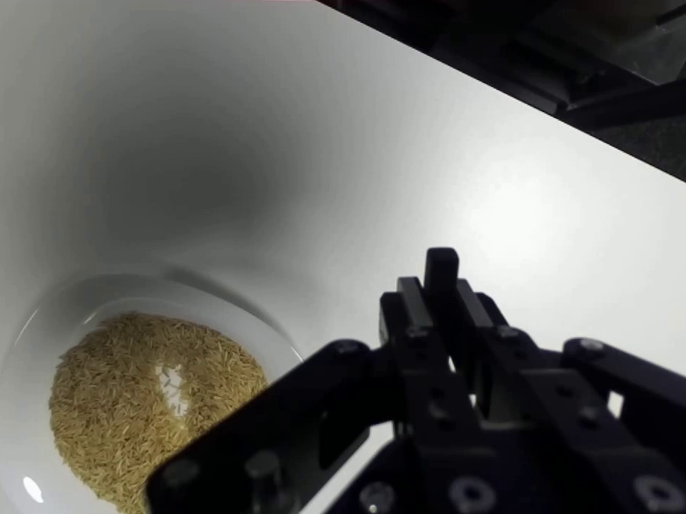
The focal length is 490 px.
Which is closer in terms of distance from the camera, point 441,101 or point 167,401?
point 441,101

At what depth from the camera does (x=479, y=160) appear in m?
0.34

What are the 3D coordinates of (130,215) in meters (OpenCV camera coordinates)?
(-0.150, -0.030, 0.345)

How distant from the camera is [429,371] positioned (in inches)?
4.12

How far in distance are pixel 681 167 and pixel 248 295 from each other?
1.18 meters

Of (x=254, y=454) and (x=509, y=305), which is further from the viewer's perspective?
(x=509, y=305)

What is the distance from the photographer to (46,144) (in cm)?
33.6

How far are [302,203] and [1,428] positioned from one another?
0.852 ft

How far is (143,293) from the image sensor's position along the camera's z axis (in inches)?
13.26

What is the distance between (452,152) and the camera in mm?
344

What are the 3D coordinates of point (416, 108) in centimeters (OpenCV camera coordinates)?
(5.1, -10.3, 33.8)

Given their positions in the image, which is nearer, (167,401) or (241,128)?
(241,128)

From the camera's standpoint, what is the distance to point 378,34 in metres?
0.33

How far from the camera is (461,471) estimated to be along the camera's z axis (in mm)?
76

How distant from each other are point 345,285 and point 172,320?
0.12m

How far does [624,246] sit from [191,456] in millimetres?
359

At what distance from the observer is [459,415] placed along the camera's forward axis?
9.0cm

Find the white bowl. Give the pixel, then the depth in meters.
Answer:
(15, 407), 0.337 meters
